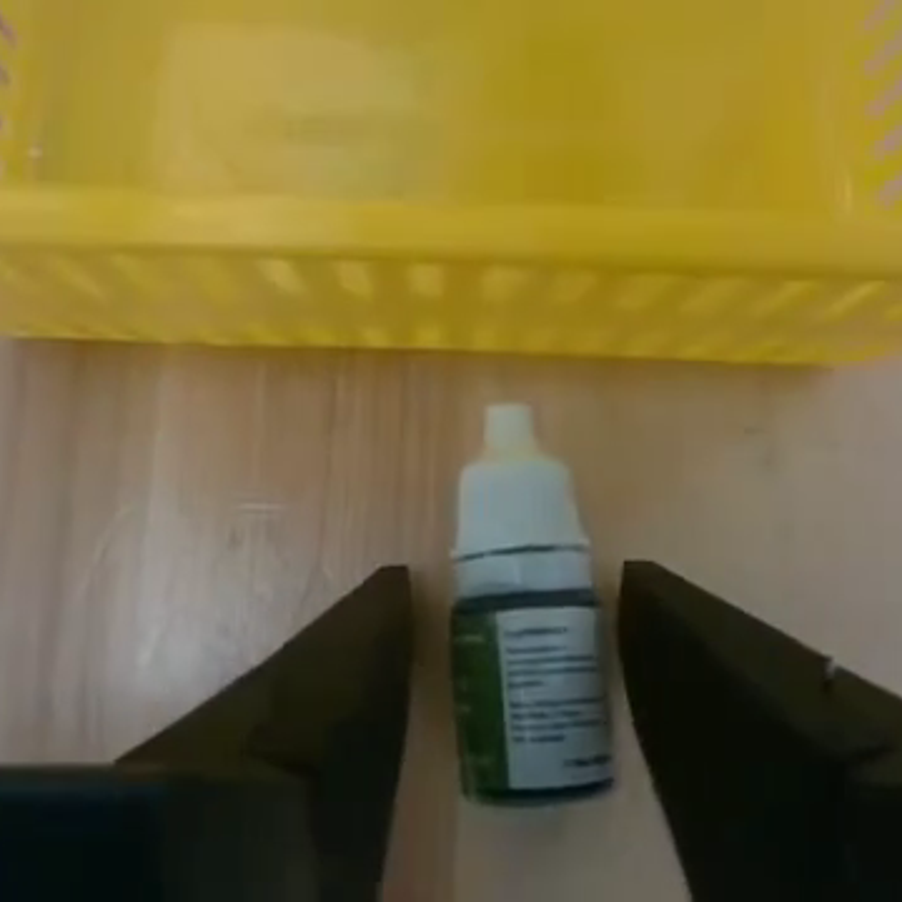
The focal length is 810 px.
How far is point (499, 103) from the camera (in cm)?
12.4
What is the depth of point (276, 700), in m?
0.067
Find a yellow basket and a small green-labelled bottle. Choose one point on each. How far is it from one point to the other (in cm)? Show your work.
Yellow basket: at (702, 179), depth ≈ 12.2 cm
Small green-labelled bottle: at (524, 625), depth ≈ 9.8 cm
Difference across the image ≈ 6.9 cm
Depth difference = 12.2 - 9.8 = 2.4 cm
Total distance = √(difference across the image² + depth difference²) = √(6.9² + 2.4²) = 7.3 cm
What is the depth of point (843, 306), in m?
0.080
